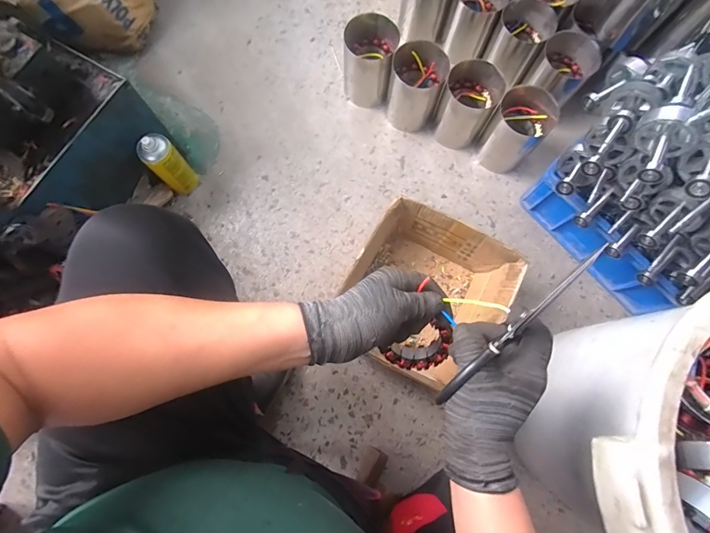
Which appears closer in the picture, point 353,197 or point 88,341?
point 88,341

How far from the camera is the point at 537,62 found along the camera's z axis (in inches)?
33.61

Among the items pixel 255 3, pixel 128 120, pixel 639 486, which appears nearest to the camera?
pixel 639 486

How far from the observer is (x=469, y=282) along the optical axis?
32.90 inches

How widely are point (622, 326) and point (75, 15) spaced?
1.216 m

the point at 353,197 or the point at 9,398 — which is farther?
the point at 353,197

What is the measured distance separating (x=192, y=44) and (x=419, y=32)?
0.572 meters

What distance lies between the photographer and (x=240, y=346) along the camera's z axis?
0.324m

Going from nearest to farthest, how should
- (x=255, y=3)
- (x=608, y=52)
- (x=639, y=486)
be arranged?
1. (x=639, y=486)
2. (x=608, y=52)
3. (x=255, y=3)

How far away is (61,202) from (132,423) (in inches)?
18.70

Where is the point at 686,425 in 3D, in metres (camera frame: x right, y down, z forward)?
(0.371, 0.178, 0.423)

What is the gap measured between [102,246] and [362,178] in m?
0.620

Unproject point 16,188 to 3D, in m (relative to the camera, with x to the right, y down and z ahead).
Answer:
(-0.534, -0.123, 0.596)

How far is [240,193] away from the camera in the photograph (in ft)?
2.871

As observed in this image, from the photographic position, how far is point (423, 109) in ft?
2.819

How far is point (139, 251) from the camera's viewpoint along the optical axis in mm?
378

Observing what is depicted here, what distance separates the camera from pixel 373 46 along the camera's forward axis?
0.883m

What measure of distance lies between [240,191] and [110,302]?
1.960 feet

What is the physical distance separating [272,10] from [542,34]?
0.676 m

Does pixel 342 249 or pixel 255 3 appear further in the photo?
pixel 255 3

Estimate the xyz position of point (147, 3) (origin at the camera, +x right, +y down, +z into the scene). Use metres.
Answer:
(-0.503, -0.637, 0.915)

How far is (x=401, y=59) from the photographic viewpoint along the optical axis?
2.731 feet

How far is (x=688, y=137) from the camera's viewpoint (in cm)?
53.9
